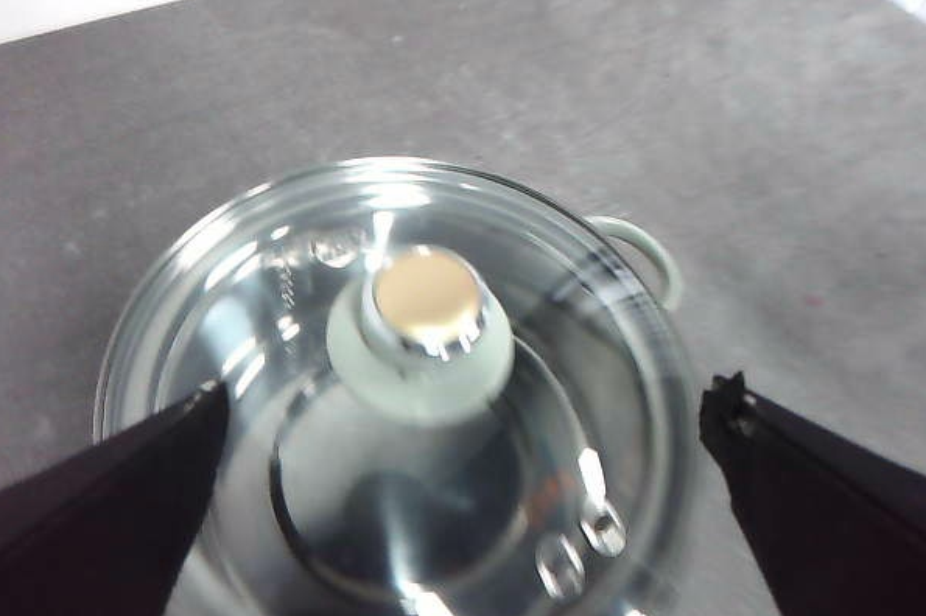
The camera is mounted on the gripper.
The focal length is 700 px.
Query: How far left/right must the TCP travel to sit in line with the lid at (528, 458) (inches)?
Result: It comes to 1.2 inches right.
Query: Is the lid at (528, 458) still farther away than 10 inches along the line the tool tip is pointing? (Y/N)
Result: N
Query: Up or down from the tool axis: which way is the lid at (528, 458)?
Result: Move the gripper down.
